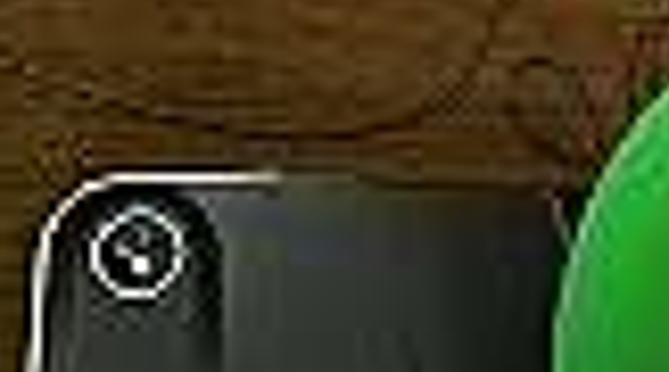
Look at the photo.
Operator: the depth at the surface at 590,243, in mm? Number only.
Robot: 147
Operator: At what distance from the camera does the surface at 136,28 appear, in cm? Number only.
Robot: 83.0
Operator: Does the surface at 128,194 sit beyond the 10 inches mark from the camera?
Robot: yes
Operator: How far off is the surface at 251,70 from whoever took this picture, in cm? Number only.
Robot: 85.6
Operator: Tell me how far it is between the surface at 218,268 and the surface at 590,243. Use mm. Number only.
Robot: 380
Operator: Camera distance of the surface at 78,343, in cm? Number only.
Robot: 47.2
